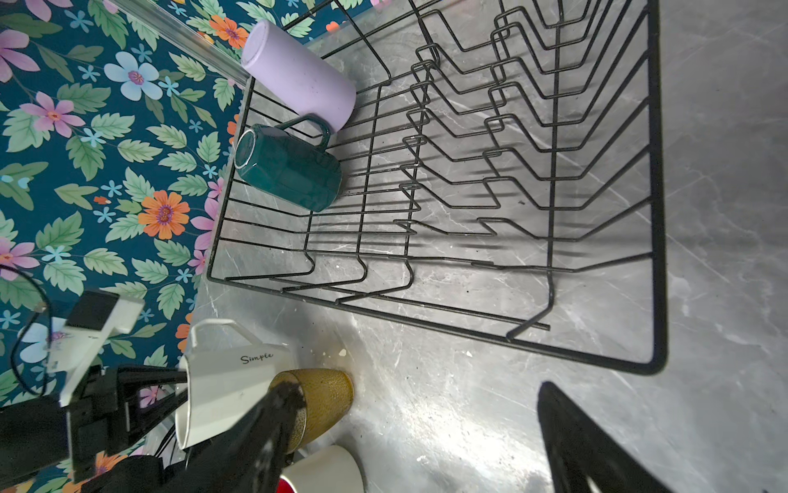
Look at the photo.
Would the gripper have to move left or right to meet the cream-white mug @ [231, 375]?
left
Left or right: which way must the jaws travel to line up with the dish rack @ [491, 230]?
right
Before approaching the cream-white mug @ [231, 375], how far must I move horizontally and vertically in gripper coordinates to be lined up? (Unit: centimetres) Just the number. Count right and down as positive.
-19.5, 17.3
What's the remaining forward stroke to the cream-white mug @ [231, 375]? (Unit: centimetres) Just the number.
14.5
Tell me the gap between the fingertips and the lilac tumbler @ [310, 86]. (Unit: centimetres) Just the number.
37.6
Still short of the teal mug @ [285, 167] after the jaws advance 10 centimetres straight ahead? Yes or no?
Yes.
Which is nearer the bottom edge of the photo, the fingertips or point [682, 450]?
Point [682, 450].
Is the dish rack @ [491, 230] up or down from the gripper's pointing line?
down
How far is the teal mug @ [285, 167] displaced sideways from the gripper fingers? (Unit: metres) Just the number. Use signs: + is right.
-0.147
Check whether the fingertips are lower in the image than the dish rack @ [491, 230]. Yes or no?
Yes.
